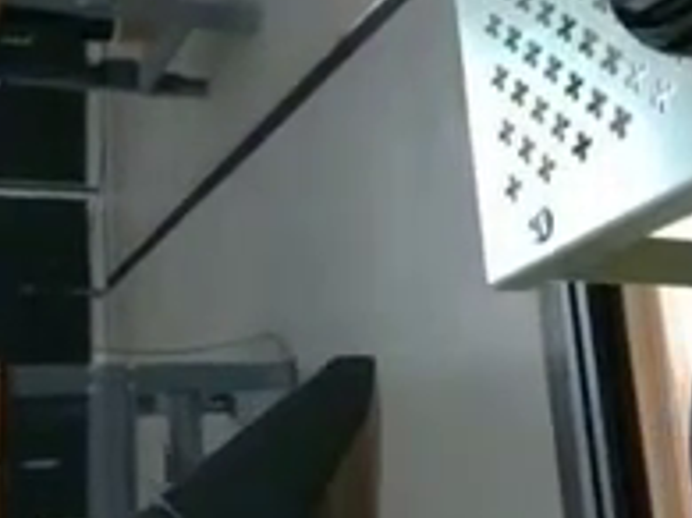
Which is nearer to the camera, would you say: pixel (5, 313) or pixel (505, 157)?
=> pixel (505, 157)
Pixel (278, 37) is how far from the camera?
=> 325 cm
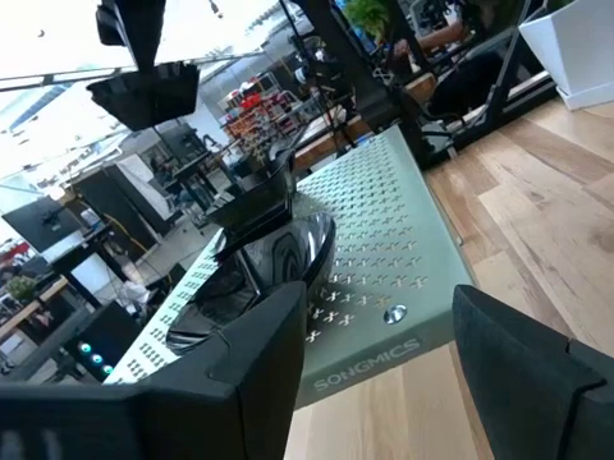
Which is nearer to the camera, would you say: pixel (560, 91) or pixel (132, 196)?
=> pixel (560, 91)
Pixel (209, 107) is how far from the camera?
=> 435 cm
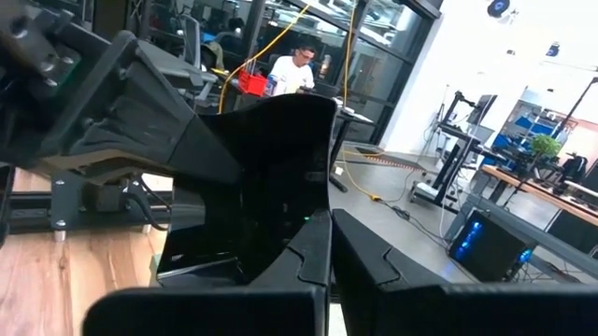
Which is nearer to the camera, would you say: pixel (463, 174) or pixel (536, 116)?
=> pixel (463, 174)
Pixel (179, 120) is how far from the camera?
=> 14 cm
